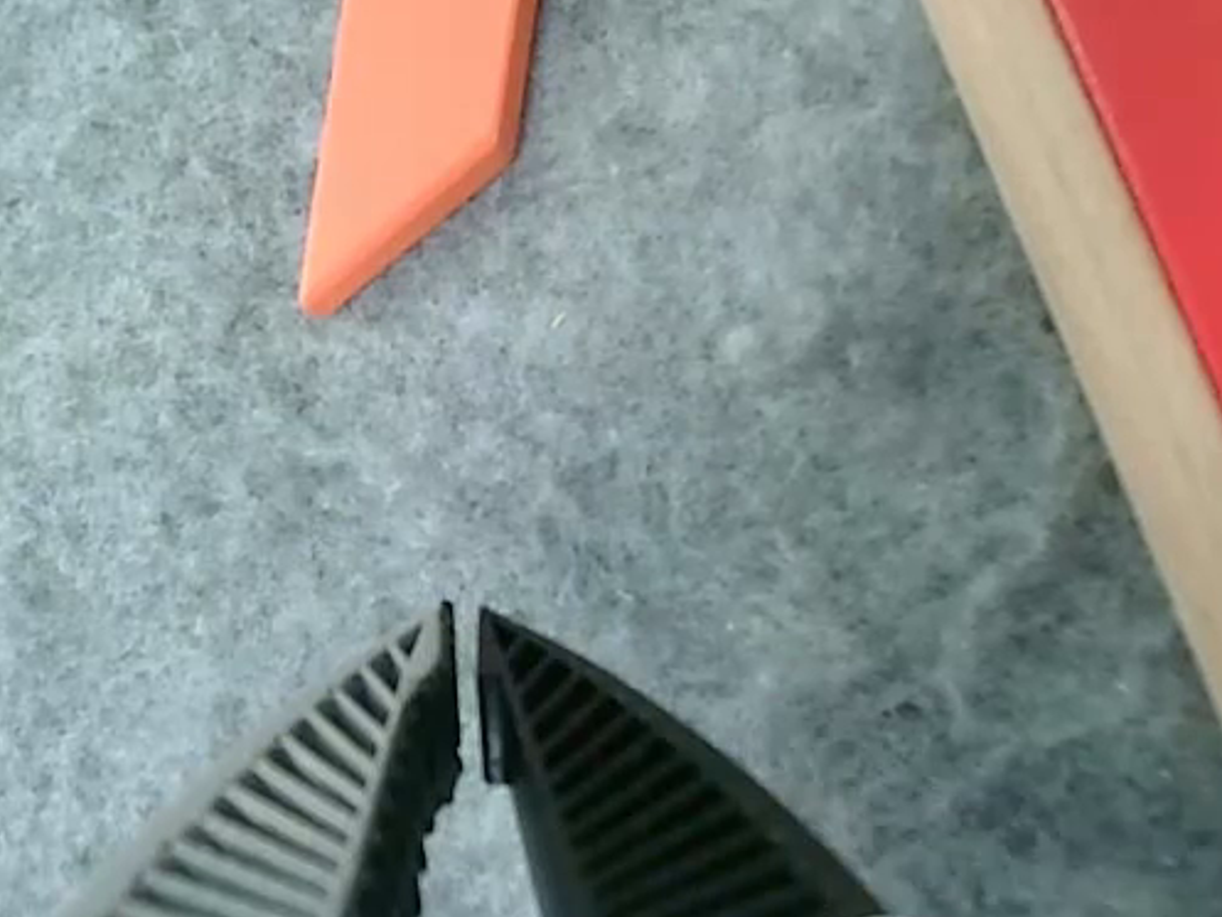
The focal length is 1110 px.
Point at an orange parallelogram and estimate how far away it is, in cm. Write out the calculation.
Position in the image: (426, 77)
Edge pixels: (327, 92), (522, 122)
Span in the image = √((522 − 327)² + (122 − 92)²) = 197 px
Actual span ≈ 2.7 cm
Depth = focal length × actual span ÷ span in the image = 1110 × 2.7 ÷ 197 = 15.2 cm
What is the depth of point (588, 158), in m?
0.14
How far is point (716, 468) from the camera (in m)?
0.14
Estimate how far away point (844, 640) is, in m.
0.13
